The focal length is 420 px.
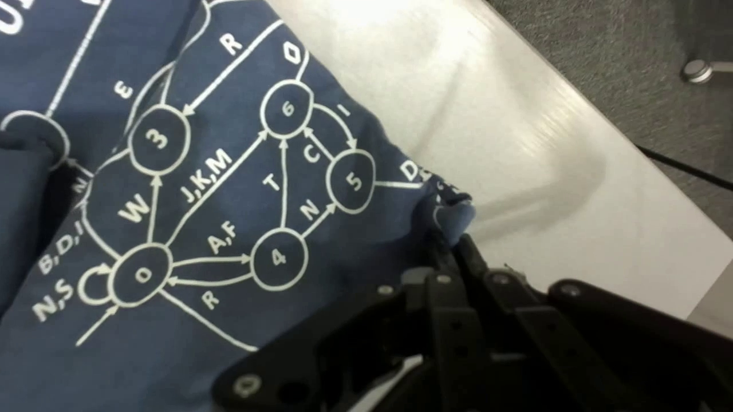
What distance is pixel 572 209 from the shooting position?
0.321 meters

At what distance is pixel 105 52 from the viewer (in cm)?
17.5

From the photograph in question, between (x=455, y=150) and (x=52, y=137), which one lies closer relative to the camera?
(x=52, y=137)

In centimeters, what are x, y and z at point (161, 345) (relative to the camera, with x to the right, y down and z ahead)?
(-8.4, 5.6, 17.1)

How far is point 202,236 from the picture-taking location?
0.599 ft

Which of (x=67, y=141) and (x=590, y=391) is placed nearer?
(x=590, y=391)

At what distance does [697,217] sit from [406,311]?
1.260ft

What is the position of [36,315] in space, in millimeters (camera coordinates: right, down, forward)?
(-125, 40, 158)

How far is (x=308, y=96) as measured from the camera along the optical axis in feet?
0.628

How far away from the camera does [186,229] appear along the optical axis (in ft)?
0.593

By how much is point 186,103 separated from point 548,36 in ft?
3.960

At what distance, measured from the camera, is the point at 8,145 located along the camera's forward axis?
16.9 centimetres

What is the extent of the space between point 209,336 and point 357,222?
0.262 ft

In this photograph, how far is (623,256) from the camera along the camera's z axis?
359 millimetres

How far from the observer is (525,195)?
300mm

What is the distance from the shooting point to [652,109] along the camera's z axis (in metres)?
1.374

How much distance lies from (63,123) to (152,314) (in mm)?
88

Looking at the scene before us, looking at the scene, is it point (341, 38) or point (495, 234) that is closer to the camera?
point (341, 38)

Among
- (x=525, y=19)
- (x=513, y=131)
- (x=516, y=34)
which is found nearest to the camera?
(x=516, y=34)

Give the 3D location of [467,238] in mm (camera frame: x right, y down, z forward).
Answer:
(37, 12, 159)

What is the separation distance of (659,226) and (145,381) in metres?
0.396

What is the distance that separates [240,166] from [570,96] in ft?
0.748

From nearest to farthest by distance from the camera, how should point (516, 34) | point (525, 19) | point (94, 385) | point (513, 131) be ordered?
point (94, 385) → point (516, 34) → point (513, 131) → point (525, 19)
